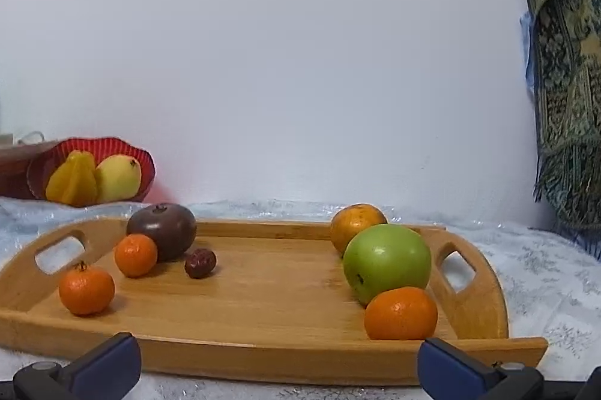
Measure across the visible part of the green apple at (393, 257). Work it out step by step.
True size ≈ 5.9 cm
Edge pixels: (344, 272), (428, 248)
Apparent size = √((428 - 344)² + (272 - 248)²) = 87 px
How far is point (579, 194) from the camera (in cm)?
59.1
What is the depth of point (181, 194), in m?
0.829
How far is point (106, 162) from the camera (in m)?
0.638
